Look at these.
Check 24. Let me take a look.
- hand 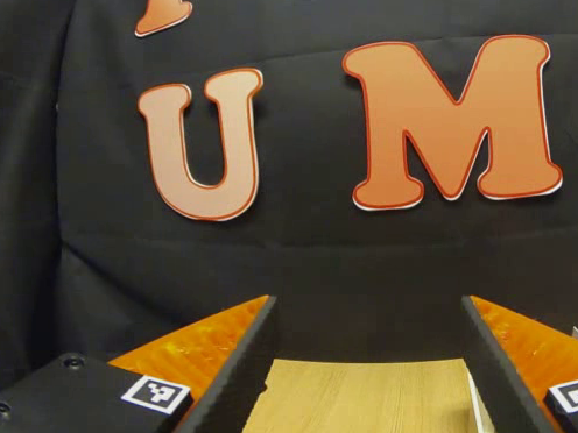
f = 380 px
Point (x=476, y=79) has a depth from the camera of 52.5 cm.
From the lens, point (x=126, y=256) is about 87.8 cm away.
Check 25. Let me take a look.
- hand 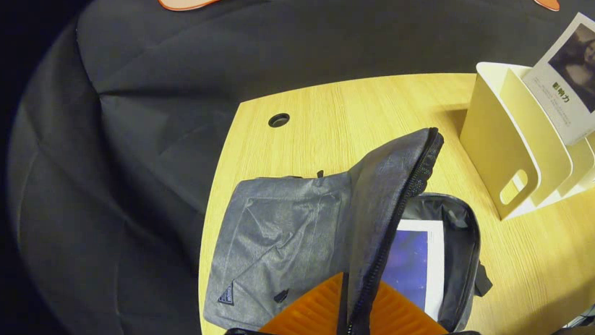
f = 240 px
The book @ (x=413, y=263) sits 24.8 cm from the camera.
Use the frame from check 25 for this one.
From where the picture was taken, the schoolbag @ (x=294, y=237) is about 32.6 cm away.
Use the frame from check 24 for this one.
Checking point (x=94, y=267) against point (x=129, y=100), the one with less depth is point (x=129, y=100).
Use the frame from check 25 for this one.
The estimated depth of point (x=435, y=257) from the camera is 24.1 cm.
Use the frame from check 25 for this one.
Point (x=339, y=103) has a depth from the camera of 55.9 cm.
